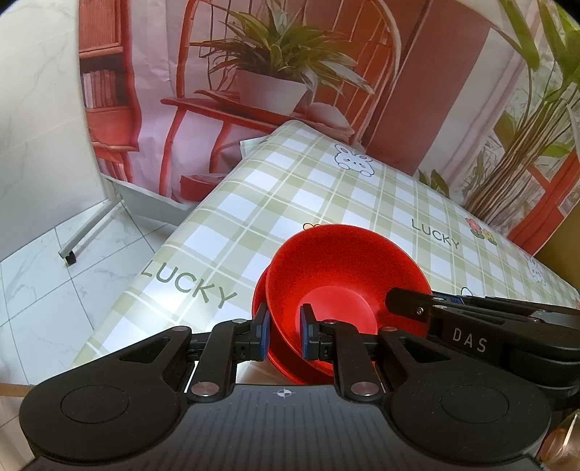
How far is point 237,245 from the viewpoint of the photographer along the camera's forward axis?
0.846ft

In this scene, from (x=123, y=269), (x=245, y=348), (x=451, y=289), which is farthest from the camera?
(x=123, y=269)

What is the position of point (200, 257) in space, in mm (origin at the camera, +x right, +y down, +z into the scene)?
(-80, 12, 240)

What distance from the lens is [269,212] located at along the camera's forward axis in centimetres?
29.7

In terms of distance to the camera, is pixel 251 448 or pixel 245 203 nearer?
pixel 251 448

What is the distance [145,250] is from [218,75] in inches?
22.78

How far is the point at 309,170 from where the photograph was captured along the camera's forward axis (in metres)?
0.37

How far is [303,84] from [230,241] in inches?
13.16

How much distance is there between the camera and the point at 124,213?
83.5 cm

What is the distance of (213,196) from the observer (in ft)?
0.97

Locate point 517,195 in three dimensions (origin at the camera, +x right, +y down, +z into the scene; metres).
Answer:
(0.469, -0.099, 0.398)

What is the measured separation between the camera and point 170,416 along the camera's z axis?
4.7 cm

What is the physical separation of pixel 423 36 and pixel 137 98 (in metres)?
0.57

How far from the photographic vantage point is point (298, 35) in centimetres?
34.8

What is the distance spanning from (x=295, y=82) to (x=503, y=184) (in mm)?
453

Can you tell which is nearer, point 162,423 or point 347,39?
point 162,423

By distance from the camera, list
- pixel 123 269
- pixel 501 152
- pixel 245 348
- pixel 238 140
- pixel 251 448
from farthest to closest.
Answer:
pixel 123 269 → pixel 238 140 → pixel 501 152 → pixel 245 348 → pixel 251 448

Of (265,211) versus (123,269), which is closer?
(265,211)

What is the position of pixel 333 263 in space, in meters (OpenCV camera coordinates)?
(0.032, 0.014, 0.188)

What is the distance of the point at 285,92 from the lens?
441 millimetres

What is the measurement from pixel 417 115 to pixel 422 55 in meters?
0.12

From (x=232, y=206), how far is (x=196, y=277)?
3.76 inches

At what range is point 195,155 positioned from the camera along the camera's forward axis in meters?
0.55
